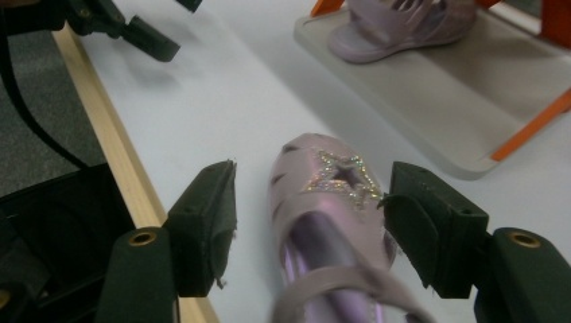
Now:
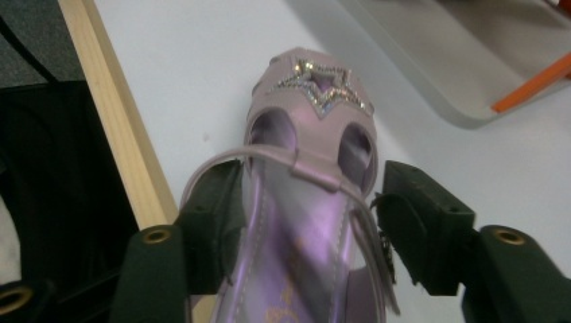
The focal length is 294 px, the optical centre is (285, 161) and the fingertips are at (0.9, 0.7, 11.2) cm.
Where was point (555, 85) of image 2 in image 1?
[553, 121]
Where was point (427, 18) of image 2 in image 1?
[415, 74]
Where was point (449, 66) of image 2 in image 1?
[443, 121]
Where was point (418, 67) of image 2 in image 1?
[414, 129]
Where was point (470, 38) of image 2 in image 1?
[460, 86]
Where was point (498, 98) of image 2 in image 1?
[497, 146]
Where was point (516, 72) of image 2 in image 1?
[510, 113]
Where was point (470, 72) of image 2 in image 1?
[465, 122]
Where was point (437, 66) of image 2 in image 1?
[432, 123]
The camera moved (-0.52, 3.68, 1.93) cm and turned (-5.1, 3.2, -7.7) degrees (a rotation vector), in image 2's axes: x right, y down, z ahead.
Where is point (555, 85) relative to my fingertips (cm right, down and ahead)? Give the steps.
In image 1: (553, 121)
Lens distortion: small
With the camera's turn undone = (553, 121) rotated by (5.1, -3.2, 7.7) degrees = (531, 131)
Parallax in y = 131 − 85 = 46 px
Pixels from centre = 131 − 161 = -30 px
Depth = (focal length × move down − pixels from centre × move ahead) ÷ parallax = (294 × 3.68 − (-30) × 1.93) ÷ 46 = (1081.92 − (-57.9)) ÷ 46 = 1139.82 ÷ 46 = 24.8 cm
Right of the camera ≈ 23.0 cm
Down from the camera ≈ -6.5 cm
From the fingertips = (right, down, depth) − fingertips = (23.0, -6.5, 24.8) − (0.9, 0.7, 11.2) = (22.1, -7.2, 13.6) cm
Between the fingers? no
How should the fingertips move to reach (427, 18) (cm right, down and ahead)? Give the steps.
In image 1: (415, 74)
Lens distortion: small
With the camera's turn undone = (415, 74) rotated by (5.1, -3.2, 7.7) degrees = (411, 65)
Parallax in y = 65 − 18 = 47 px
Pixels from centre = 65 − 161 = -96 px
Depth = (focal length × move down − pixels from centre × move ahead) ÷ parallax = (294 × 3.68 − (-96) × 1.93) ÷ 47 = (1081.92 − (-185.28)) ÷ 47 = 1267.2 ÷ 47 = 27.0 cm
Right of the camera ≈ 13.2 cm
Down from the camera ≈ -13.3 cm
From the fingertips = (right, down, depth) − fingertips = (13.2, -13.3, 27.0) − (0.9, 0.7, 11.2) = (12.3, -14.0, 15.8) cm
Between the fingers? no
